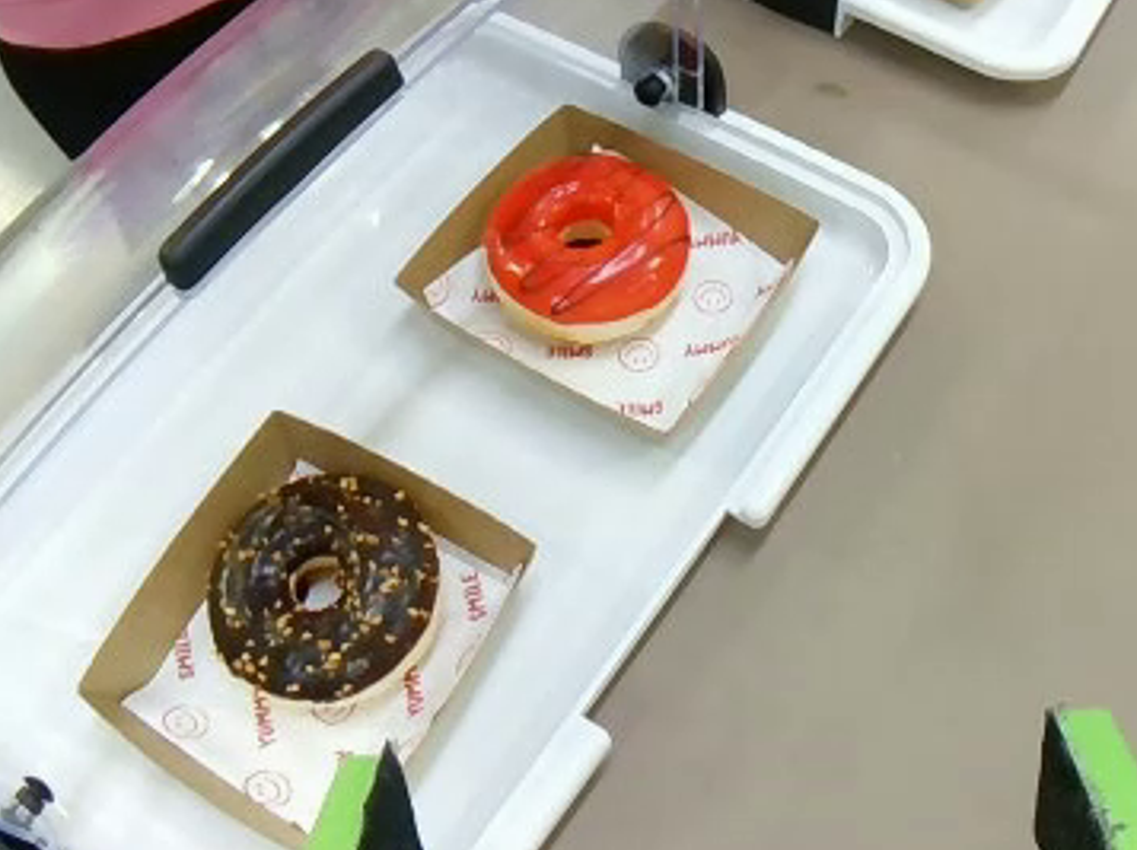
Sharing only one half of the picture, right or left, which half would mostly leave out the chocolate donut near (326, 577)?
right

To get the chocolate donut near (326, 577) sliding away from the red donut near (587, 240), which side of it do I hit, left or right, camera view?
right

